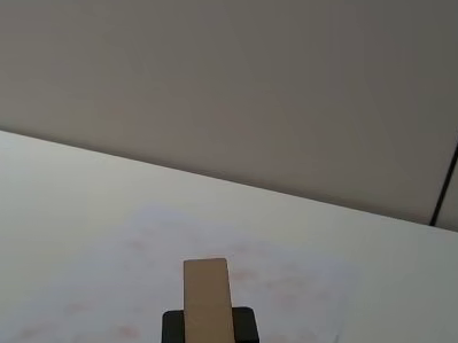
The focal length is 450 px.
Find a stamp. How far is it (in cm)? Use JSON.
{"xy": [206, 316], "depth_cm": 16.9}
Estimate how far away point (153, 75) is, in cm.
45.6
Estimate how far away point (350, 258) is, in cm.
37.7
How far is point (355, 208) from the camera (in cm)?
44.3
